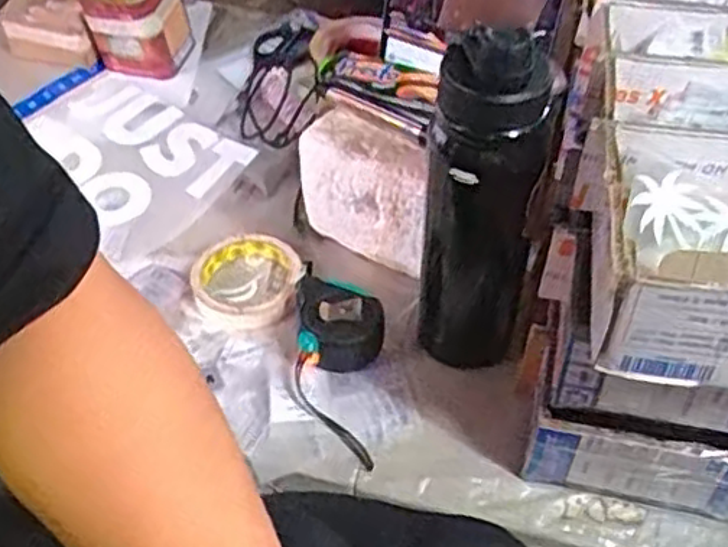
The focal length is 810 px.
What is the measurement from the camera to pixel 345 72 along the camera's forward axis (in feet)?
2.424

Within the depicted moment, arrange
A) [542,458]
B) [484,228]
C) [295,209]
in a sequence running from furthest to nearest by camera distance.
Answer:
1. [295,209]
2. [484,228]
3. [542,458]

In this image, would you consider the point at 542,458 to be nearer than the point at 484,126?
No

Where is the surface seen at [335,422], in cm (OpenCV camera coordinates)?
(-2.1, 11.2, 60.5)

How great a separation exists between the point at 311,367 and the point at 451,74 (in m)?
0.258

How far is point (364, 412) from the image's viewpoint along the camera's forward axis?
614 mm

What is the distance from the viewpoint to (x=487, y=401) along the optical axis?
63.2cm

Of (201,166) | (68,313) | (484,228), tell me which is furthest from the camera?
(201,166)

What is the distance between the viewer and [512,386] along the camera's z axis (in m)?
0.618

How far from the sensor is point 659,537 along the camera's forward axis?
0.544 m

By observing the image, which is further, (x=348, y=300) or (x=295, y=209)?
(x=295, y=209)

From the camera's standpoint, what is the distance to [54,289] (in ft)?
1.032

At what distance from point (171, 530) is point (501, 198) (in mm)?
362

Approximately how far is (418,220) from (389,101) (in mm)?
105

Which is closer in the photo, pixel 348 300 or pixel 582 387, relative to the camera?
pixel 582 387

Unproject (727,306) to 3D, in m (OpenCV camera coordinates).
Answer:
(0.179, 0.016, 0.396)

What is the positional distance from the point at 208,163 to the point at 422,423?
0.370 meters

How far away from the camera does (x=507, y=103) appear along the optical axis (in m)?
0.473

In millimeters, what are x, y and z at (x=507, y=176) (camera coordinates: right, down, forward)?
(95, -63, 540)

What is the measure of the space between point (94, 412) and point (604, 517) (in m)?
0.391

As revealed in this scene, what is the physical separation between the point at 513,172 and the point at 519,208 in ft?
0.135

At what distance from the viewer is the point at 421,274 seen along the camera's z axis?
69.7 cm

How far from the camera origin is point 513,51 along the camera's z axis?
17.69 inches
